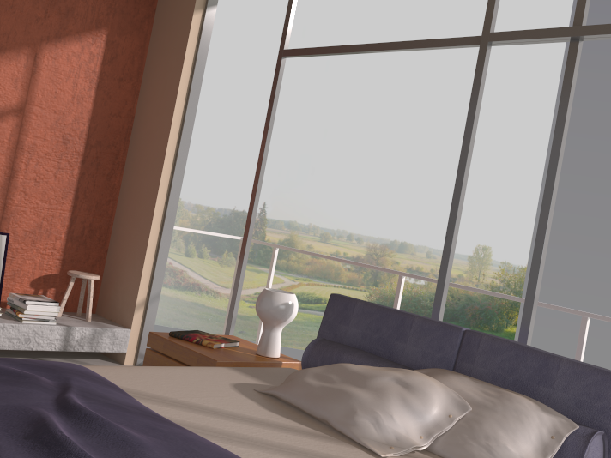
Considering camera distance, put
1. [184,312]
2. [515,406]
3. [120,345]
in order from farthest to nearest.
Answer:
[184,312]
[120,345]
[515,406]

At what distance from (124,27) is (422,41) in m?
2.84

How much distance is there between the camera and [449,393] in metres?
2.80

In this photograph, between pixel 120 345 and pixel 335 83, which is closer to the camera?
pixel 120 345

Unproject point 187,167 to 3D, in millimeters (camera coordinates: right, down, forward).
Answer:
(-3478, -1817, 22631)

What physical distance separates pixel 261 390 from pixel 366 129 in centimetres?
2017

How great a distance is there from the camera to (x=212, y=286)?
74.5ft

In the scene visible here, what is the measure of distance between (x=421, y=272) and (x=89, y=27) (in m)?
18.1

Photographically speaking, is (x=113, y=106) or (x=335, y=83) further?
(x=335, y=83)

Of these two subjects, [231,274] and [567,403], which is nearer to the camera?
[567,403]

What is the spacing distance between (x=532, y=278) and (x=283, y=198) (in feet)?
63.5

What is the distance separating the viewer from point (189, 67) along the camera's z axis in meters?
5.84

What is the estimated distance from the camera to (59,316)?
228 inches

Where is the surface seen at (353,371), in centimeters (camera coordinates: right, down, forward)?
(18, 55, 295)

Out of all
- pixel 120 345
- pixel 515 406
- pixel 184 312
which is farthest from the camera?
pixel 184 312

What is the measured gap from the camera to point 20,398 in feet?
7.64

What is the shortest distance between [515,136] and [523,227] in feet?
9.22

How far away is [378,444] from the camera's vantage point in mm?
2571

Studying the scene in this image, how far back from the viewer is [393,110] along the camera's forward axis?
2288 cm

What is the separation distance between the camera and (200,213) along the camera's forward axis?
22.7 m

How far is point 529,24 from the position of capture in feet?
75.6

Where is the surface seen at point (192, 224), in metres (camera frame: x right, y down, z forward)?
(-3.32, -0.15, 22.66)

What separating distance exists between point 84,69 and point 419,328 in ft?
12.2
